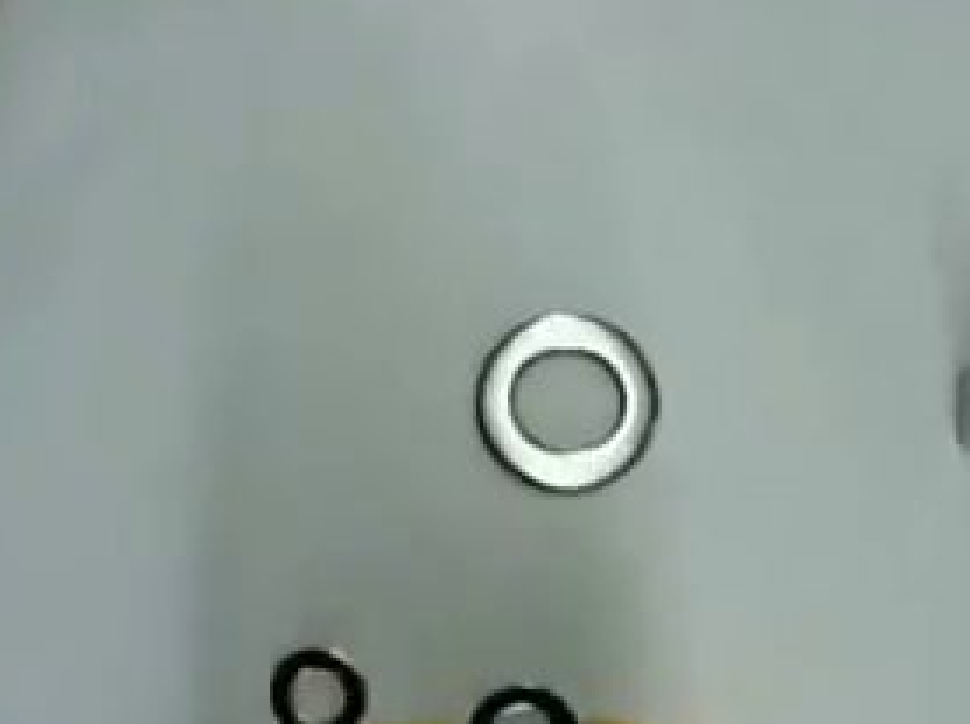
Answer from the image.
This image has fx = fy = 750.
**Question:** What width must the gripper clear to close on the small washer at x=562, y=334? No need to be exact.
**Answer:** Roughly 34 millimetres

